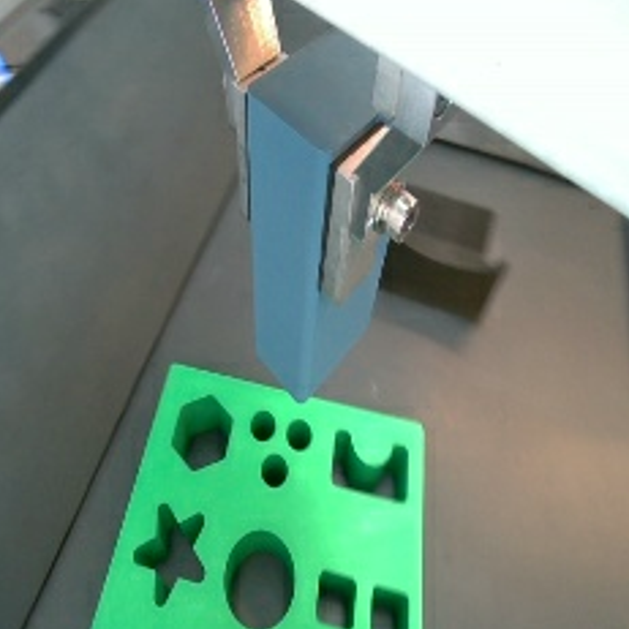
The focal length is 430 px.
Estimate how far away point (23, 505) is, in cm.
34.8
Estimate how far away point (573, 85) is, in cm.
6.1
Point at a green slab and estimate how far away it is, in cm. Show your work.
Pixel: (333, 494)
Opposite edges: (126, 515), (420, 520)
Apparent span = sqrt((420 - 126)^2 + (520 - 515)^2) = 294 px
Physical span: about 23.0 cm
Distance from the camera = focal length * physical span / apparent span = 430 * 23.0 / 294 = 33.6 cm
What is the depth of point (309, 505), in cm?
33.8
